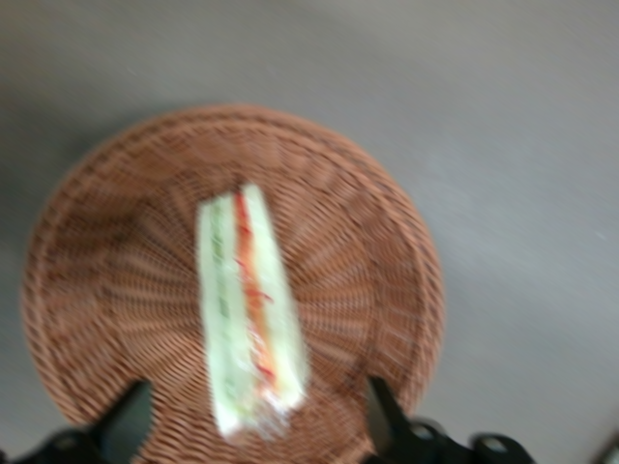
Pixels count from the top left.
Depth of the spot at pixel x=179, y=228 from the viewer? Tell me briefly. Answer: 289 mm from the camera.
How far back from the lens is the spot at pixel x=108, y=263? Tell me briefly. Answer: Depth: 296 mm.
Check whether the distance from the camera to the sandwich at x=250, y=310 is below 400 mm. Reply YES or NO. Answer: YES.
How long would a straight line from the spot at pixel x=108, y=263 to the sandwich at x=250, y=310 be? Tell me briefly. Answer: My estimate is 155 mm.
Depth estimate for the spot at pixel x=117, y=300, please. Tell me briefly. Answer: It's roughly 300 mm from the lens.
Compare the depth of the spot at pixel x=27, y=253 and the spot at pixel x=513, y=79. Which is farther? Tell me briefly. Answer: That's the spot at pixel x=513, y=79.
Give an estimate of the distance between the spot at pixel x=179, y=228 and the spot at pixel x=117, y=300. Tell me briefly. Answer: 79 mm or so.
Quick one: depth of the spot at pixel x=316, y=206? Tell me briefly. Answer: Around 287 mm.
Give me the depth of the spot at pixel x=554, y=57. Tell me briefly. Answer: Roughly 288 mm.
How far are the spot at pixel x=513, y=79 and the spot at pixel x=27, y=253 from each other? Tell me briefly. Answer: Around 373 mm, point to point.
